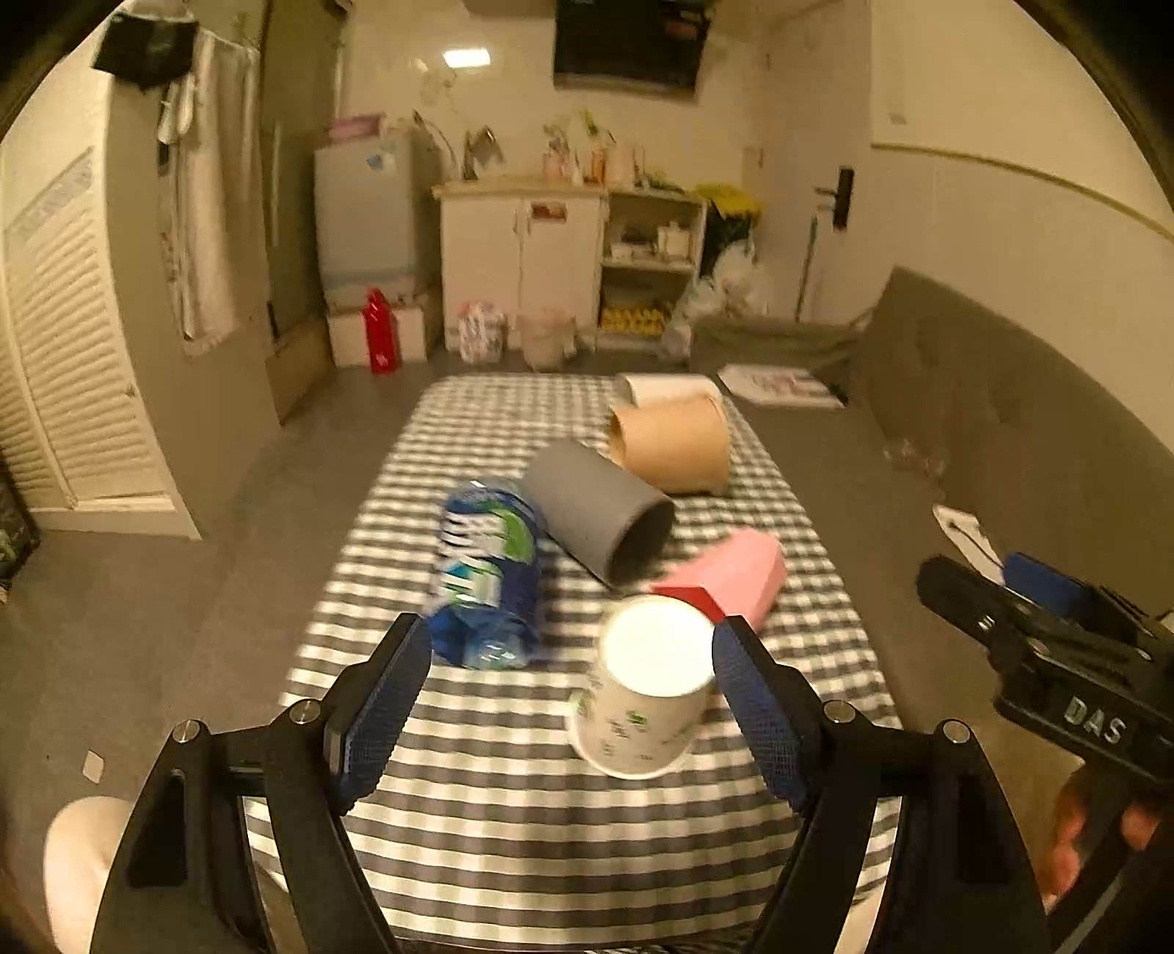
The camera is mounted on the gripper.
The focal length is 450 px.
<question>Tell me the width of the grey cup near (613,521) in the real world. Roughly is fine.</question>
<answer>Approximately 7 cm.</answer>
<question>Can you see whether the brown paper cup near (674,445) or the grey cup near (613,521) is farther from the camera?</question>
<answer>The brown paper cup.</answer>
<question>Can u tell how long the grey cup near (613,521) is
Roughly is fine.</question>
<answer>Approximately 11 cm.</answer>
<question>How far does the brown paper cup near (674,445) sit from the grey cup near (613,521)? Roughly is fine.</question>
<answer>Approximately 11 cm.</answer>
